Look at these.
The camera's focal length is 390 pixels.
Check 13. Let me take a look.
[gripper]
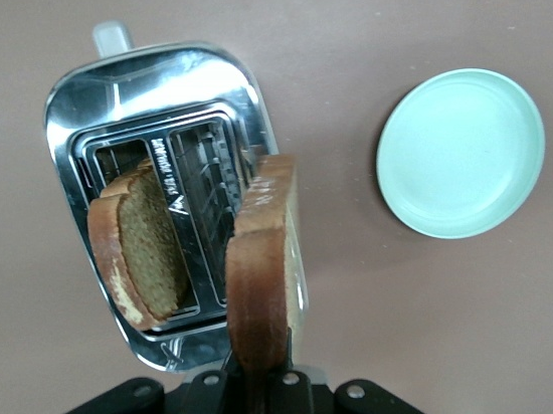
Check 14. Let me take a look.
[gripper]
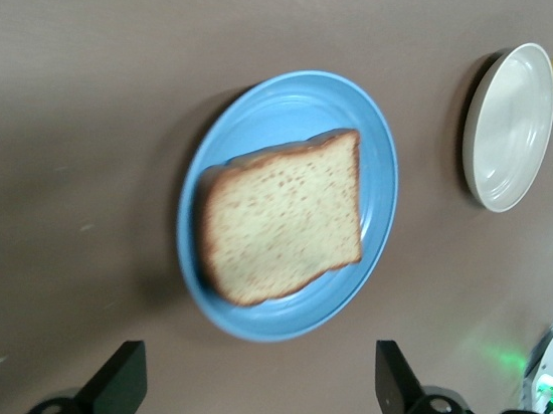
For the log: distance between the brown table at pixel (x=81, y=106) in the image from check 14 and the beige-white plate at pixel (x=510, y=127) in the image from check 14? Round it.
About 48 cm apart.
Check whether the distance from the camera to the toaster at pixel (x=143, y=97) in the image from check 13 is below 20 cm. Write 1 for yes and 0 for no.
0
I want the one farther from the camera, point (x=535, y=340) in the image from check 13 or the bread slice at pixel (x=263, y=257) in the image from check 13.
Point (x=535, y=340) in the image from check 13 is deeper.
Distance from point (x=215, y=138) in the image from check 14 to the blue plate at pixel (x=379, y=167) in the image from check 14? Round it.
About 15 cm.
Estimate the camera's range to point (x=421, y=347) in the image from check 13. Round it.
It's 54 cm away.
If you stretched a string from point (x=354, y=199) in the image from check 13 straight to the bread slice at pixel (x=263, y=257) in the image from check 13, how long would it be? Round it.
Roughly 37 cm in a straight line.
